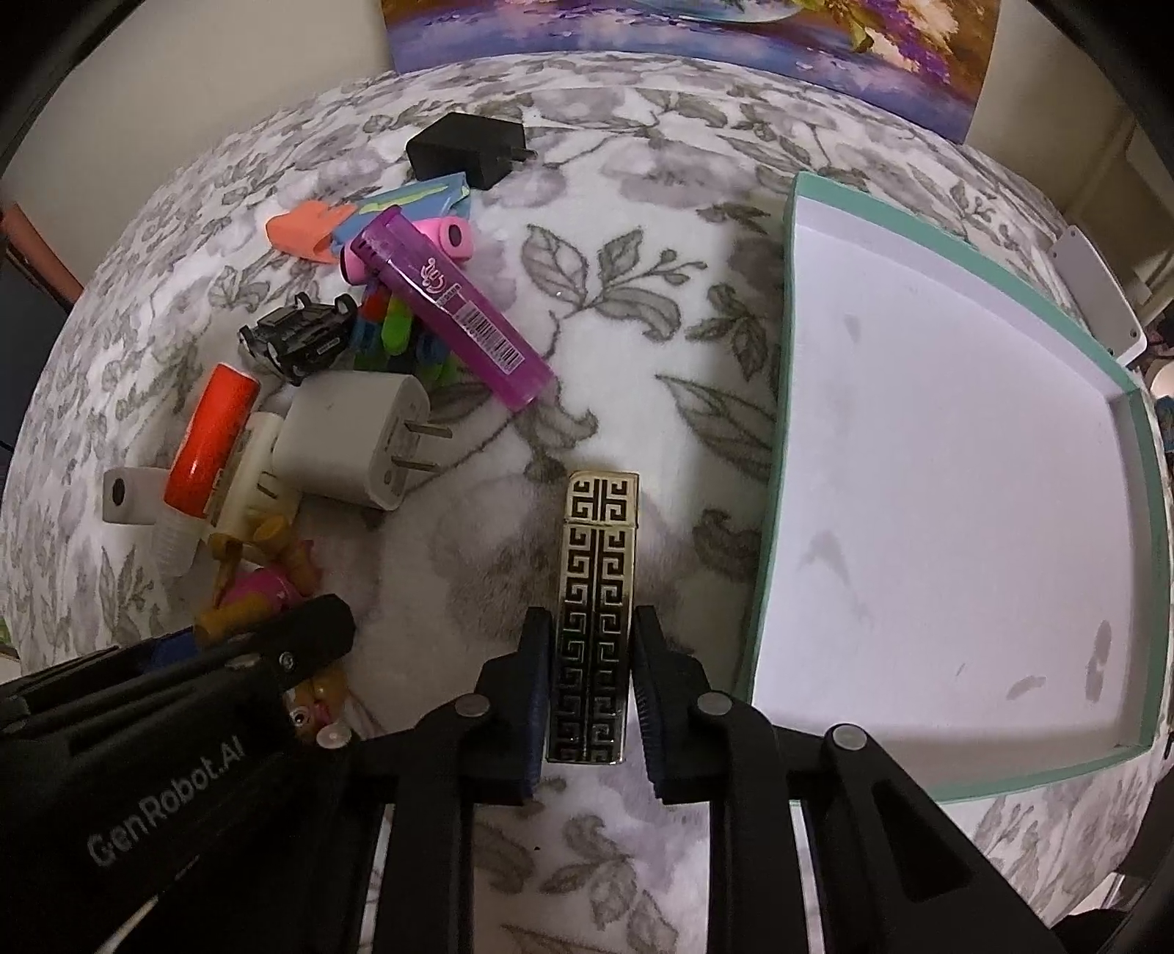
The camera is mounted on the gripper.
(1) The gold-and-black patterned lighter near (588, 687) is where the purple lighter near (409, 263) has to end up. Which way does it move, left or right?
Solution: right
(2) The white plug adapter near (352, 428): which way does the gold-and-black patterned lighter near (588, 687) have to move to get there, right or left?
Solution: left
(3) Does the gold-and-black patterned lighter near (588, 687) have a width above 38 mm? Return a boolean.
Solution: false
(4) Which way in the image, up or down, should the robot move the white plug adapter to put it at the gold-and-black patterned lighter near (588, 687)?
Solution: down
